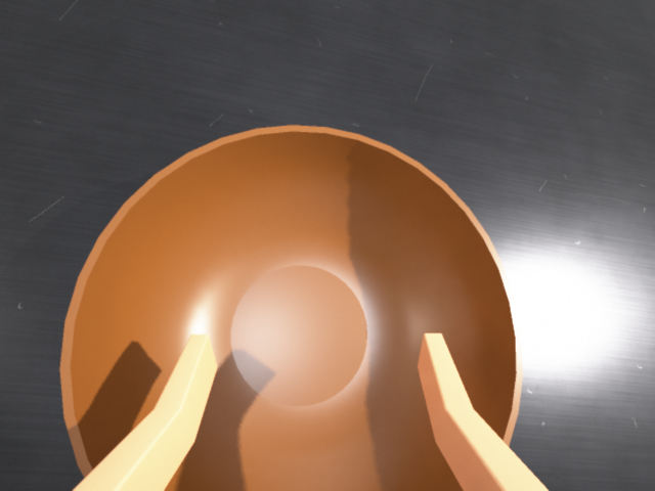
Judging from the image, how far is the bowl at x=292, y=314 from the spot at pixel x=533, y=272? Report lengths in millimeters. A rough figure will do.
155

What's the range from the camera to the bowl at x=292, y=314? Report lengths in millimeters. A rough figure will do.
193

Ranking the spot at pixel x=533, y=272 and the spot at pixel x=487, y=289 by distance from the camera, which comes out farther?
spot at pixel x=533, y=272

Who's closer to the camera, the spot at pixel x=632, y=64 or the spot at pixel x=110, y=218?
spot at pixel x=110, y=218

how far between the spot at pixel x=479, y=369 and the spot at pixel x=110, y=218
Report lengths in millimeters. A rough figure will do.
196

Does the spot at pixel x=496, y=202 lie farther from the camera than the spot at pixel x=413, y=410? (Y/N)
Y.

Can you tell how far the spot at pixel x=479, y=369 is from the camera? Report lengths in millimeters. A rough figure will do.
169

